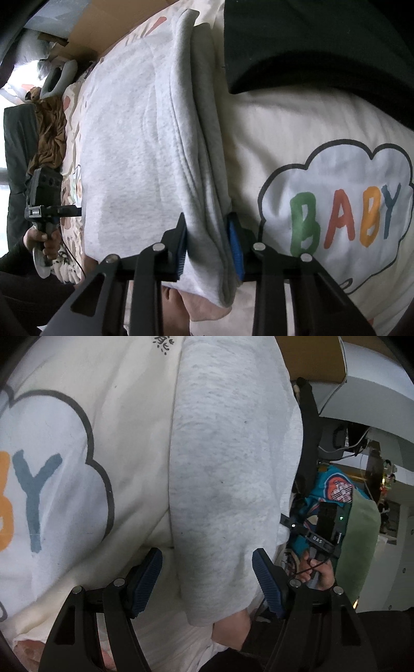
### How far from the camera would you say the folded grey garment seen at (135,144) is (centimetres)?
~17.5 cm

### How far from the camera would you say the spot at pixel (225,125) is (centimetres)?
~12.2 cm

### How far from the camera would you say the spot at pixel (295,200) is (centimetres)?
~9.8 cm

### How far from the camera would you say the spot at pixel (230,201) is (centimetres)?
~11.6 cm

